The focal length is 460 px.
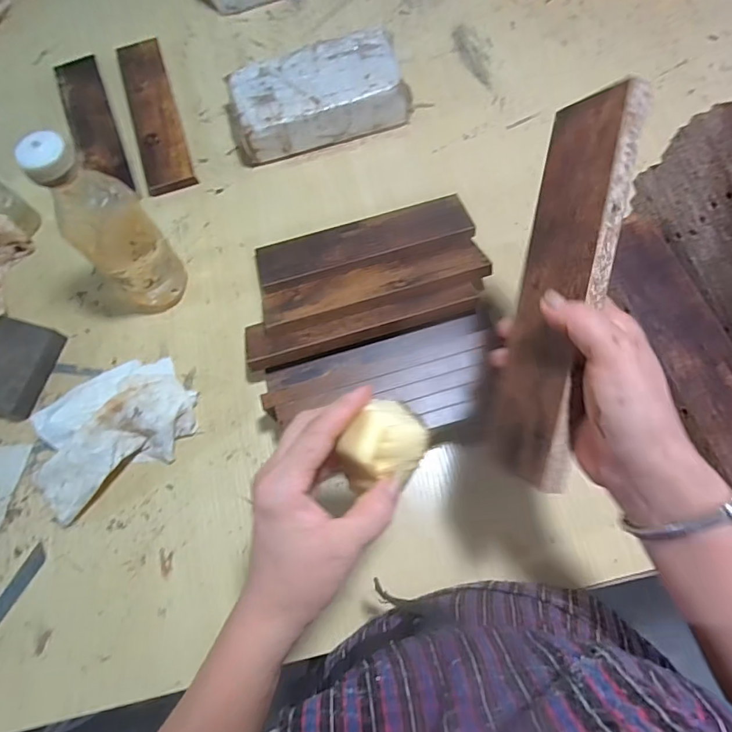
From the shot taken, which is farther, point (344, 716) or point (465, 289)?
point (465, 289)

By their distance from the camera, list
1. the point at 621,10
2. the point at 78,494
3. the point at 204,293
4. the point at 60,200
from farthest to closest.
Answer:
the point at 621,10, the point at 204,293, the point at 78,494, the point at 60,200

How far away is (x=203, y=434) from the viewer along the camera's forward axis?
48.0 centimetres

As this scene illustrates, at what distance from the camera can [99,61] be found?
62.9cm

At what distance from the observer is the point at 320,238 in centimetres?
52.5

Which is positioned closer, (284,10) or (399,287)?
(399,287)

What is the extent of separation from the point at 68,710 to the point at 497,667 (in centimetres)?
41.1

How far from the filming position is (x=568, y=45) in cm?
63.2

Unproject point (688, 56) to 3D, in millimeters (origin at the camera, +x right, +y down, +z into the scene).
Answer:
(433, -417, 623)

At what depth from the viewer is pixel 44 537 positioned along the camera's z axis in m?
0.457

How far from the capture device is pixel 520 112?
600 mm

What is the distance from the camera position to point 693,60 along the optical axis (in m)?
0.622

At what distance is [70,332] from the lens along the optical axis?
0.513 m

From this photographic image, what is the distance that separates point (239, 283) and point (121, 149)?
0.808ft

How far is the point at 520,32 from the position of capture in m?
0.645

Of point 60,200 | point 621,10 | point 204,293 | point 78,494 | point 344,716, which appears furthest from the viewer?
point 621,10

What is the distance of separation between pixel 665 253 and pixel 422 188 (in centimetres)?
27.8

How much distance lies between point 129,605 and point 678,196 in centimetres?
63.1

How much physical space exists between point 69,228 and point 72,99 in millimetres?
345

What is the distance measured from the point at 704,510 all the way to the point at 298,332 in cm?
36.1

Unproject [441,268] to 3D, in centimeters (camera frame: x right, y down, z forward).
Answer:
(8.2, -10.5, 50.0)

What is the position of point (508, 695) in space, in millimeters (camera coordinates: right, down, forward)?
(65, 151, 212)

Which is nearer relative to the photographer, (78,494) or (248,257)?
(78,494)
